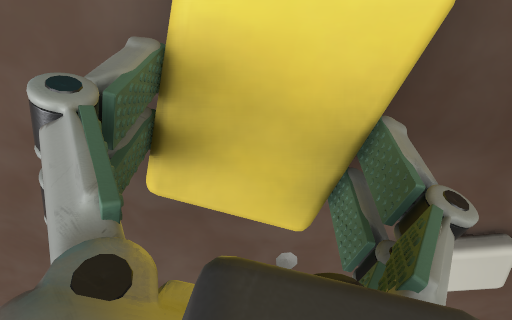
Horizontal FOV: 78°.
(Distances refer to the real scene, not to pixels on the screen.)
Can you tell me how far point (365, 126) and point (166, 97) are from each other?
8.0 centimetres

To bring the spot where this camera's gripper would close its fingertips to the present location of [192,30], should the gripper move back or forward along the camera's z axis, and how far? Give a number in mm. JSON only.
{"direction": "back", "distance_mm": 28}

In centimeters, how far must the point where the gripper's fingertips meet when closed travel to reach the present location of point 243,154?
0.8

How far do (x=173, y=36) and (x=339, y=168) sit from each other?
8.7 centimetres

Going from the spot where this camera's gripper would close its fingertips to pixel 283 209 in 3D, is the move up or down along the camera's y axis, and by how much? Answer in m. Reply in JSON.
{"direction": "down", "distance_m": 0.033}

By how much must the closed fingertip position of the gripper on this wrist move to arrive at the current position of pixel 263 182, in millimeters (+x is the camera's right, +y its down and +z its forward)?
(3, 18, 11)

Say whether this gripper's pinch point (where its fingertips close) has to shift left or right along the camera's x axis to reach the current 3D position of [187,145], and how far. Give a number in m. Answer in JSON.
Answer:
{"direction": "left", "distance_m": 0.030}

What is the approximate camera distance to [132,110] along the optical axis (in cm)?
10.2

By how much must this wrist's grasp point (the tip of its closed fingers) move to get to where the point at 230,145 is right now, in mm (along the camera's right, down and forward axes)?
(-11, 2, 0)

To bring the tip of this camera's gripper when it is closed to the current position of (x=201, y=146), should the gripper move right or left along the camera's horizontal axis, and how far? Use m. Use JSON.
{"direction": "left", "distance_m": 0.024}

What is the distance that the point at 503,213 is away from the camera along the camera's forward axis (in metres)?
0.21

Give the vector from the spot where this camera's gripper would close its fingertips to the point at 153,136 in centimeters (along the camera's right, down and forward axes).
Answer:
(-4.6, -0.2, 0.3)

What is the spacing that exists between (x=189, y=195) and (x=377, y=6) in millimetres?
111

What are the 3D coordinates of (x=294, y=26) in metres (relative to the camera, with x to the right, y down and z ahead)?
(0.013, -0.044, 0.105)

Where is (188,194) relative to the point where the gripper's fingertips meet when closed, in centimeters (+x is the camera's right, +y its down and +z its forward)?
(-3.3, 2.5, 1.9)

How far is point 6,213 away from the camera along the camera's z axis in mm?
241

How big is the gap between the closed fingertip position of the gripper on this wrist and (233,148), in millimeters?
11

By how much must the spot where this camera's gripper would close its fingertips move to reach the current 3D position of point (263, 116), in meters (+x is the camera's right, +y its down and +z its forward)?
(0.003, -0.009, -0.010)

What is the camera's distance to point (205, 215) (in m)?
0.23

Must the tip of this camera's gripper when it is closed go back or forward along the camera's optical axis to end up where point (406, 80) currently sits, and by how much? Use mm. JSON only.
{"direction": "forward", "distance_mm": 27}
